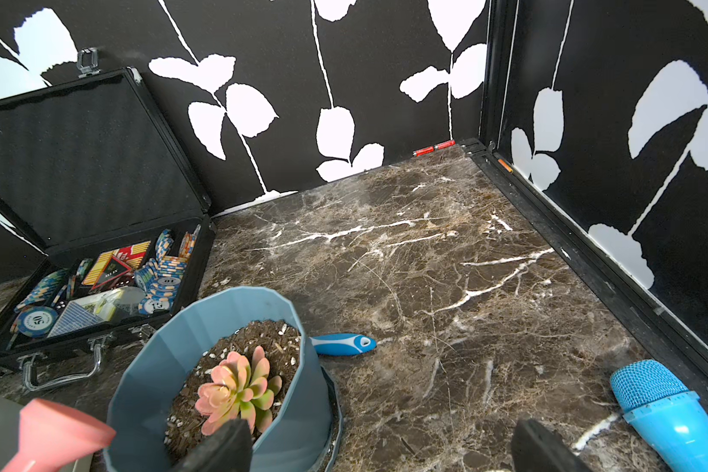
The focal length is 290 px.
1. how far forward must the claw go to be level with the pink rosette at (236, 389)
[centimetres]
Estimated 8.8 centimetres.
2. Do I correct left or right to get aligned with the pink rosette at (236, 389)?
Should be left.
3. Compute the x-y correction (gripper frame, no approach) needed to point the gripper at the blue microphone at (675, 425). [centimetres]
You'd move 21.0 centimetres to the right and 9.8 centimetres down.
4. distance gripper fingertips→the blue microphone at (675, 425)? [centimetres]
It measures 24.4 centimetres.
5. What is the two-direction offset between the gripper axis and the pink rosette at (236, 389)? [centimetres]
In the gripper's frame, pointing the fingers straight at the pink rosette at (236, 389) calls for a shift of 10.4 centimetres to the left and 8.2 centimetres down.
